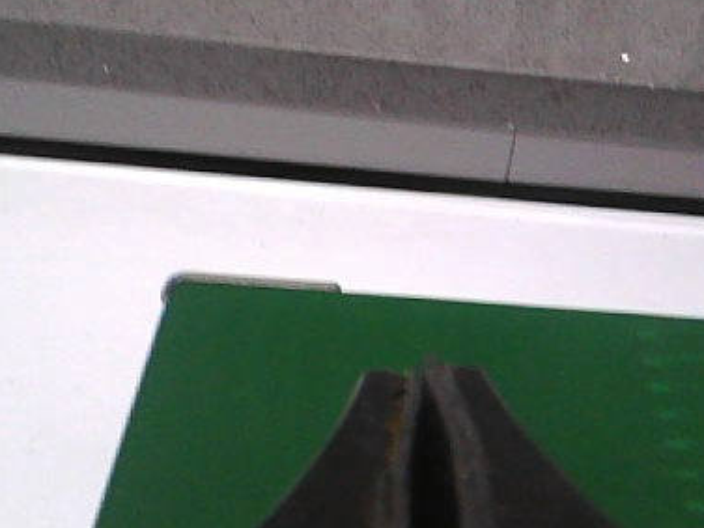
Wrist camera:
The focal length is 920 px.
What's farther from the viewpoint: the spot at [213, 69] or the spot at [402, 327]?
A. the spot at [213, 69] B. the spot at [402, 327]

A

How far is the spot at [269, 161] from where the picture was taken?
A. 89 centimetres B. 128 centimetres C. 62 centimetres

C

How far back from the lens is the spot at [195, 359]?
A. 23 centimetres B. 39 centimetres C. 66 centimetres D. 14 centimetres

B

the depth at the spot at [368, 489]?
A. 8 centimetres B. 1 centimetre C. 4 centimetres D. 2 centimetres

A

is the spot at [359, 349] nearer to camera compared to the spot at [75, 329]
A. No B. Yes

B

